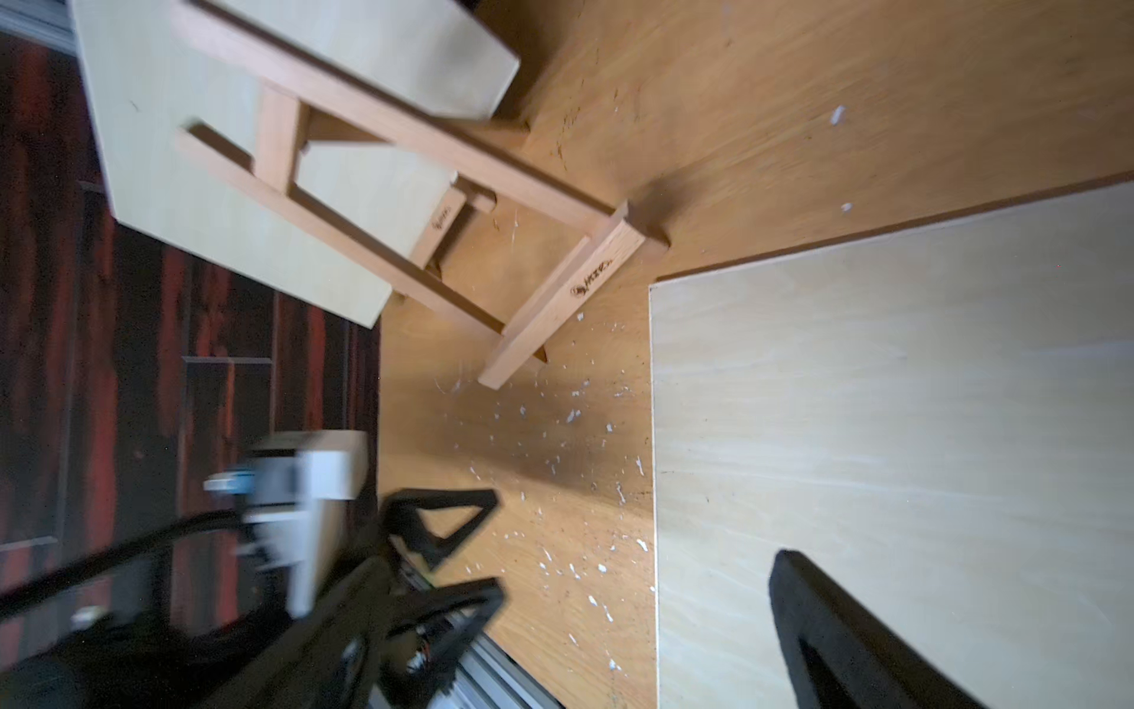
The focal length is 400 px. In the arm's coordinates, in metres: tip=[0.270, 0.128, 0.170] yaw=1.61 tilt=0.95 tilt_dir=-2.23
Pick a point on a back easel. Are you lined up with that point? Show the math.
Back easel: at (297, 84)
Going straight down, the gripper lands at: (802, 481)
Error right in the image: about -0.154 m
Error up in the image: about 0.180 m
Image right, in the arm's axes = (cos(yaw), sin(yaw)) = (cos(1.61), sin(1.61)) = (-0.039, 0.999)
Image up, in the arm's axes = (-sin(yaw), cos(yaw)) = (-0.999, -0.039)
Move = error right * image right + error up * image up = -0.154 * (-0.039, 0.999) + 0.180 * (-0.999, -0.039) = (-0.174, -0.161) m
Target = tip + move = (0.270, 0.128) + (-0.174, -0.161) = (0.096, -0.033) m
Distance to move = sqrt((-0.174)^2 + (-0.161)^2) = 0.237 m
Lined up (within 0.02 m)? 0.237 >= 0.02, so no
